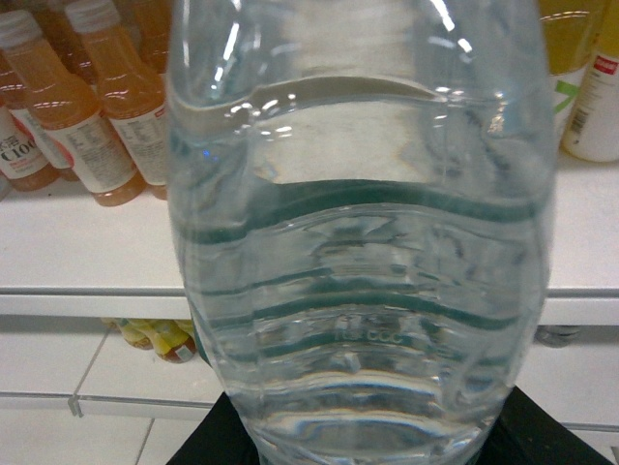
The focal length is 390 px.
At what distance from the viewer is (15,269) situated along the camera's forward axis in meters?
0.412

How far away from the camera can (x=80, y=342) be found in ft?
2.270

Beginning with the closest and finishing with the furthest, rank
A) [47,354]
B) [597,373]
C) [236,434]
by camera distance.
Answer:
[236,434] < [597,373] < [47,354]

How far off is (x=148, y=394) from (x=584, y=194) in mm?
639

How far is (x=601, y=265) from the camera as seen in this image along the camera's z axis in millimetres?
311

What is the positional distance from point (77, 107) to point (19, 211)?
193 millimetres

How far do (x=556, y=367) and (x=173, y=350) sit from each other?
1.867 ft

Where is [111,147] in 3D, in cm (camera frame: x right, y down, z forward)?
(-22.5, -10.5, 42.2)

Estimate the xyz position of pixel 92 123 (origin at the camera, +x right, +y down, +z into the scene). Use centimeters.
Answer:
(-23.2, -12.4, 39.7)

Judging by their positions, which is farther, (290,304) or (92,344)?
(92,344)

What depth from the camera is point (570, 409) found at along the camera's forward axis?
51.2cm

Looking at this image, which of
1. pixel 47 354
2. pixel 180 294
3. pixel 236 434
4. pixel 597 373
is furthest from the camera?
pixel 47 354

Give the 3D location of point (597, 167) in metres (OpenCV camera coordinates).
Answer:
(0.284, -0.077, 0.387)

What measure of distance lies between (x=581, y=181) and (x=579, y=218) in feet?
0.176

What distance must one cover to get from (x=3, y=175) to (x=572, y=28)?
26.66 inches

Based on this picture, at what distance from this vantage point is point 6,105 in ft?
1.438

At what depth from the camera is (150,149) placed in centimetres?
40.1

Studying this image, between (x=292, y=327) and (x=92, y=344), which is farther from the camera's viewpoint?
(x=92, y=344)

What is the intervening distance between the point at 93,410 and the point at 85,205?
361mm

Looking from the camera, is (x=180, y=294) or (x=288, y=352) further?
(x=180, y=294)

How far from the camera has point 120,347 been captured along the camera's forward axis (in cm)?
67.3

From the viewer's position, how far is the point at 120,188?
17.63 inches

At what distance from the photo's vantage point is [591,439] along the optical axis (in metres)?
0.508
